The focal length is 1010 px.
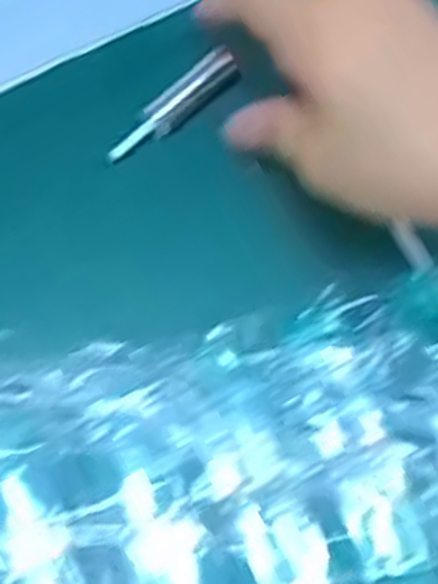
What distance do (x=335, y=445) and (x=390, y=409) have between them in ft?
0.079

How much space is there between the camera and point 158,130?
0.417 m

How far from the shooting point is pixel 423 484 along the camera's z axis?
0.360 metres

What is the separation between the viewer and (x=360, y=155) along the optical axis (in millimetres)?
350

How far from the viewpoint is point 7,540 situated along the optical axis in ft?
1.200

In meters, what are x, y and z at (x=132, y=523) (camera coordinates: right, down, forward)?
(-0.031, 0.083, 0.364)

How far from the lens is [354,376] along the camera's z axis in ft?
1.228

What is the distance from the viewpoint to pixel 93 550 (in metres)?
0.359

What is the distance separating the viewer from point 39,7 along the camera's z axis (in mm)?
741

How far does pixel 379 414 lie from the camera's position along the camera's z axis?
0.369 metres

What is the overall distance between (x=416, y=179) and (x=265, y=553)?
0.466 ft

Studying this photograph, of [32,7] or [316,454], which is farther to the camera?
[32,7]

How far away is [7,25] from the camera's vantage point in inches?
28.90

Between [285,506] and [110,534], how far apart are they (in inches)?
2.50

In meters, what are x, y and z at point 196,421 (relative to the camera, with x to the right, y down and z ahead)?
(-0.008, 0.048, 0.373)

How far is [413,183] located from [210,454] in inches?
4.82

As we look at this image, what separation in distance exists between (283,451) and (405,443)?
44 mm

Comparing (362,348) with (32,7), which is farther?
(32,7)

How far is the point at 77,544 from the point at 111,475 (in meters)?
0.027

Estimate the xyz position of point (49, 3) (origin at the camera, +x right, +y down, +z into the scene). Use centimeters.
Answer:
(-12.4, -21.1, 74.2)
